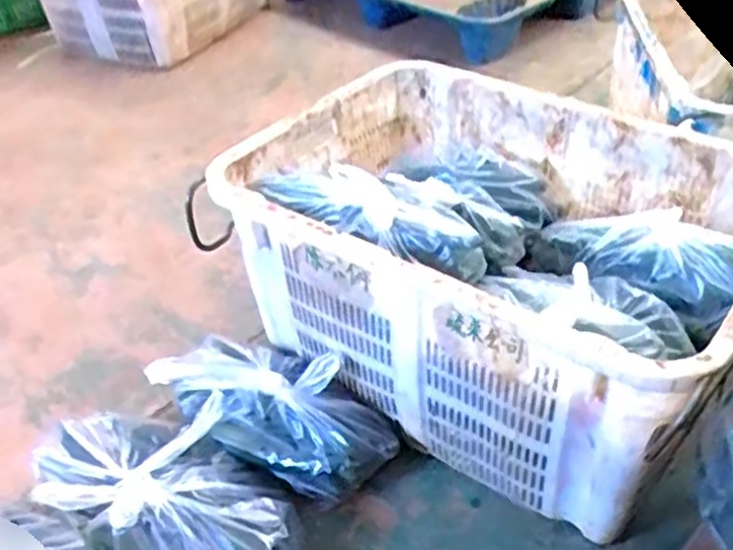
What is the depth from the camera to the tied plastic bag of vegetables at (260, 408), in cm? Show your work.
Opposite edges: (145, 369), (398, 451)
Actual size across the line of sight: about 36.7 cm
Size in pixels = sqrt((398 - 145)^2 + (451 - 369)^2) = 266 px
Focal length: about 730 px
Distance = focal length * actual size / size in pixels = 730 * 36.7 / 266 = 100.7 cm
